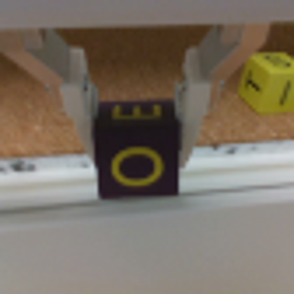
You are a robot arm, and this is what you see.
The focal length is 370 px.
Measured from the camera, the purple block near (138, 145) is 160 millimetres away.
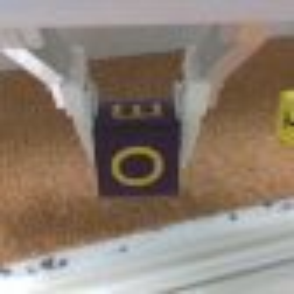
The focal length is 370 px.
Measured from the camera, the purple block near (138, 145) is 158 millimetres away.
